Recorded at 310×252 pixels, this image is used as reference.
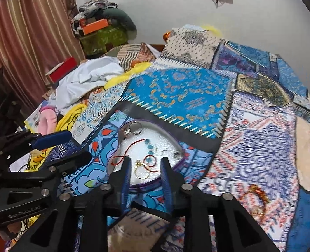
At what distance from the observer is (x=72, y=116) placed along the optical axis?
1.676ft

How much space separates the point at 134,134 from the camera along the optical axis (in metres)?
0.202

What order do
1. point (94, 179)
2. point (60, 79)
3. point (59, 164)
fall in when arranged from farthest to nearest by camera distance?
point (60, 79)
point (94, 179)
point (59, 164)

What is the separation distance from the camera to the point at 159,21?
1.178 metres

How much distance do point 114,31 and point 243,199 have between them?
1.716m

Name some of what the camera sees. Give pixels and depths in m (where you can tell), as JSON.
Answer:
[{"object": "gold ring", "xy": [141, 169]}, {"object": "heart-shaped tray", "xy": [171, 141], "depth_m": 0.182}, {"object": "striped curtain", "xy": [17, 38]}]

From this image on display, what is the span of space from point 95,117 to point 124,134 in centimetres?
14.0

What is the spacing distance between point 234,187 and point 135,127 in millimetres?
160

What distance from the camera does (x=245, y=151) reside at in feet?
0.502

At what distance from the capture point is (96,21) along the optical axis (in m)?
1.025

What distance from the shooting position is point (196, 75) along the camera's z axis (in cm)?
33.3

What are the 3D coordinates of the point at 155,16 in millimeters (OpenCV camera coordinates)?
(35, -1214, 1147)

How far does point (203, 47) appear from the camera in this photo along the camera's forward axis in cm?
47.1

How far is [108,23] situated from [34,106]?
1.298 metres

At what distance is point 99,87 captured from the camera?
612mm

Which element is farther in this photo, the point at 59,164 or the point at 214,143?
the point at 214,143

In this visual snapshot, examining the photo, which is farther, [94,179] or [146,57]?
[146,57]

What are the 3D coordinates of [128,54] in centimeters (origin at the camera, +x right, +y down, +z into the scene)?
(-18.8, -53.5, 90.4)
